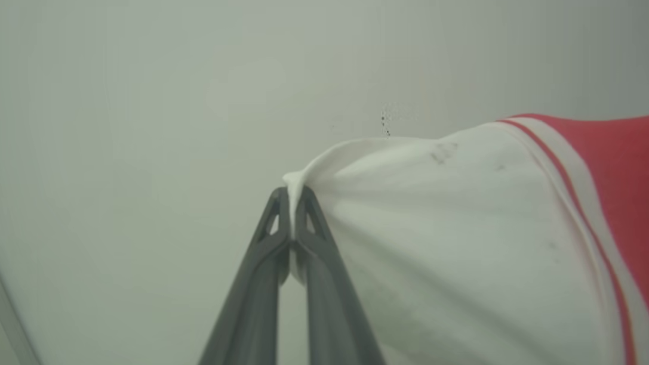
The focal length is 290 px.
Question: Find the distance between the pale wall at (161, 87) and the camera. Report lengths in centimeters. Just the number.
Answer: 48.0

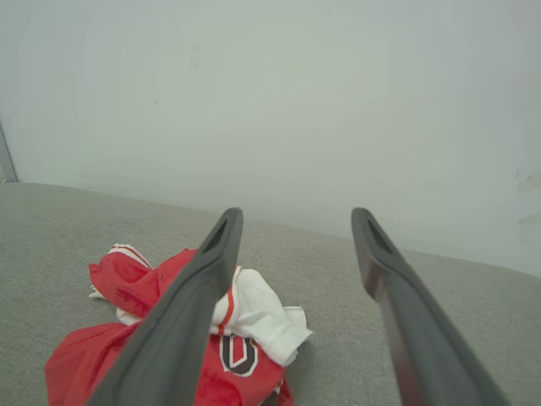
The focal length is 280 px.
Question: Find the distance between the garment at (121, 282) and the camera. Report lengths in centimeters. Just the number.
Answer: 24.0

